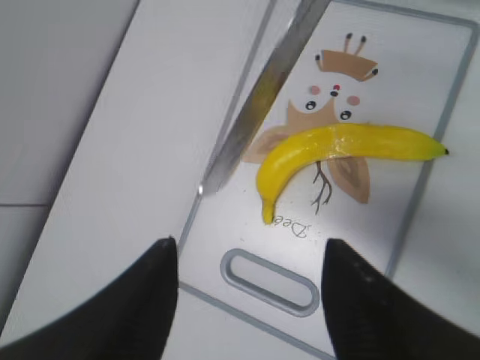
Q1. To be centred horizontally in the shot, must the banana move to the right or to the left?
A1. left

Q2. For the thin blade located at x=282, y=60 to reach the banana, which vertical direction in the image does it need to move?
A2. down

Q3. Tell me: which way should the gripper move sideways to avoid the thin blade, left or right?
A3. left

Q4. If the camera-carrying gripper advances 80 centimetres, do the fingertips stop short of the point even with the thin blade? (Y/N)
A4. N

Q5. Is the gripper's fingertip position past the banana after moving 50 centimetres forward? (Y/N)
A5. Y

